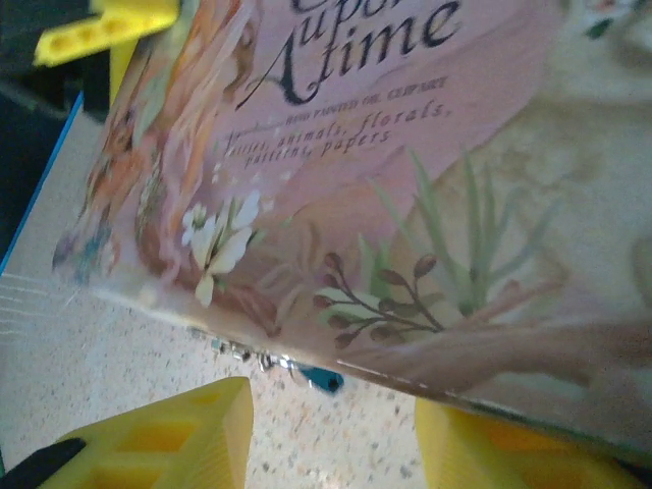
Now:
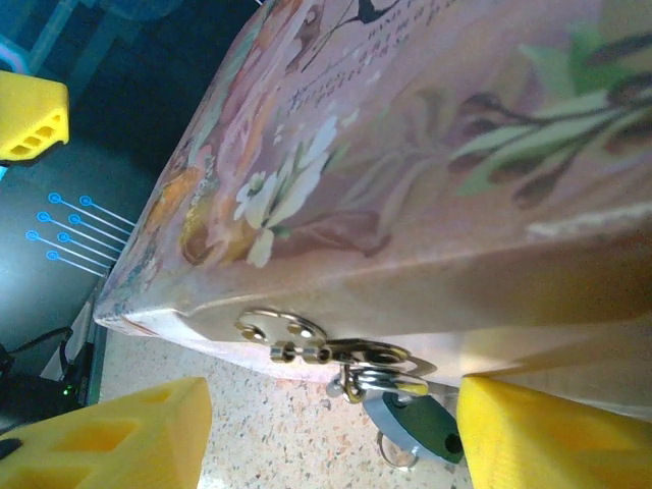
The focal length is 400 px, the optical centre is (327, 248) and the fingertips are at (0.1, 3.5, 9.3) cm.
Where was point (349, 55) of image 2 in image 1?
[272, 129]
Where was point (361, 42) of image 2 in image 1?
[281, 121]
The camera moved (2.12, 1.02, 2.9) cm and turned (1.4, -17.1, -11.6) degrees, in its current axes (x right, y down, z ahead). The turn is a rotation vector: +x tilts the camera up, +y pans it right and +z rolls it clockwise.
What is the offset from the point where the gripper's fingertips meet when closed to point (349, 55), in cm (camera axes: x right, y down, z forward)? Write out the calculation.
In image 1: (272, 129)
Lens distortion: small
With the camera's turn undone = (272, 129) rotated by (-1.4, 17.1, 11.6) degrees = (416, 142)
Parallax in y = 142 - 55 = 87 px
Pixels from centre = 142 - 248 = -106 px
Depth = (focal length × move down - pixels from centre × move ahead) / parallax = (400 × 1.02 - (-106) × 2.9) / 87 = (408 - (-307.4)) / 87 = 715.4 / 87 = 8.2 cm
Right of the camera = (x - centre x) × depth / focal length = (349 - 327) × 8.2 / 400 = 0.5 cm
Down from the camera = (y - centre y) × depth / focal length = (55 - 248) × 8.2 / 400 = -4.0 cm
From the fingertips = (right, down, depth) - fingertips = (0.5, -4.0, 8.2) - (0.1, 3.5, 9.3) = (0.4, -7.5, -1.1) cm
Between the fingers? no
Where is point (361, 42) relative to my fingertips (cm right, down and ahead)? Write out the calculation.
In image 1: (281, 121)
Lens distortion: small
With the camera's turn undone = (281, 121) rotated by (-1.4, 17.1, 11.6) degrees = (427, 135)
Parallax in y = 135 - 42 = 93 px
Pixels from centre = 135 - 248 = -113 px
Depth = (focal length × move down - pixels from centre × move ahead) / parallax = (400 × 1.02 - (-113) × 2.9) / 93 = (408 - (-327.7)) / 93 = 735.7 / 93 = 7.9 cm
Right of the camera = (x - centre x) × depth / focal length = (361 - 327) × 7.9 / 400 = 0.7 cm
Down from the camera = (y - centre y) × depth / focal length = (42 - 248) × 7.9 / 400 = -4.1 cm
From the fingertips = (right, down, depth) - fingertips = (0.7, -4.1, 7.9) - (0.1, 3.5, 9.3) = (0.6, -7.6, -1.4) cm
Between the fingers? no
